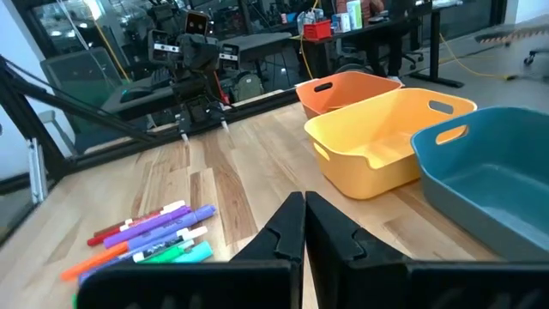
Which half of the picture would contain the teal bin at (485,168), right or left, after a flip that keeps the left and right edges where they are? Right
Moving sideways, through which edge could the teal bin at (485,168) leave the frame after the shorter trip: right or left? Right
